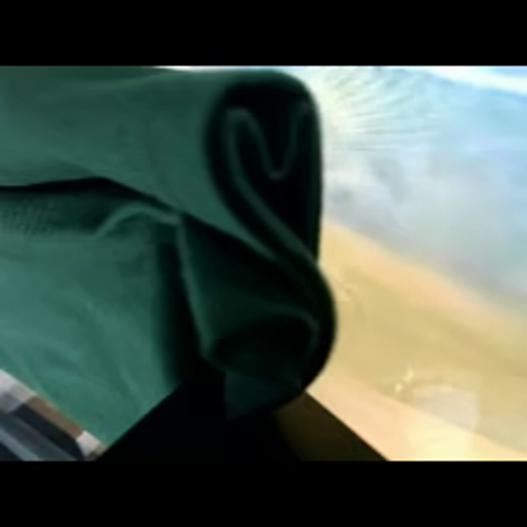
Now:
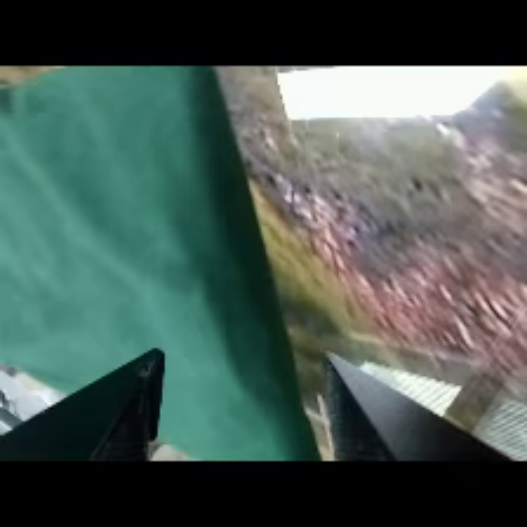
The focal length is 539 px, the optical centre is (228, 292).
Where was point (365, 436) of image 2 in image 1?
on the gripper
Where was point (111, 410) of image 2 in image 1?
on the gripper
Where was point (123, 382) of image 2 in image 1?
on the gripper
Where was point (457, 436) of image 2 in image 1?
on the gripper
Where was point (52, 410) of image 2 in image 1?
on the gripper
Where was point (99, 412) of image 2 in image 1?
on the gripper
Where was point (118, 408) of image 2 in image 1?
on the gripper
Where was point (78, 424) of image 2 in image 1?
on the gripper
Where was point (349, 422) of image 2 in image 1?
on the gripper
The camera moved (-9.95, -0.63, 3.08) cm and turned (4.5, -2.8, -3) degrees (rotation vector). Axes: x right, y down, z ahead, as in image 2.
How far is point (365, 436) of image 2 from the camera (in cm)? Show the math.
Same point in image 1: it moves with the camera, so can't triangulate
Depth ≈ 15.7 cm
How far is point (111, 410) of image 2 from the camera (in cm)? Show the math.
Same point in image 1: it moves with the camera, so can't triangulate
Depth ≈ 14.4 cm
